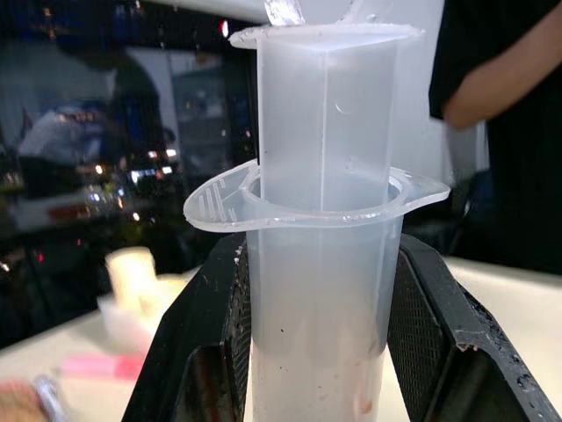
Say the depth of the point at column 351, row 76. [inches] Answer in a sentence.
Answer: It's about 3 inches away.
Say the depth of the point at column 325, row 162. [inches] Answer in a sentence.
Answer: It's about 3 inches away.
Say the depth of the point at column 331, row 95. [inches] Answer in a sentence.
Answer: It's about 3 inches away.
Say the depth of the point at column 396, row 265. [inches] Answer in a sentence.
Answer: It's about 3 inches away.
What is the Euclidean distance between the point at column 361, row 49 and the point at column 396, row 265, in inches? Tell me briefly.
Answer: About 2 inches apart.
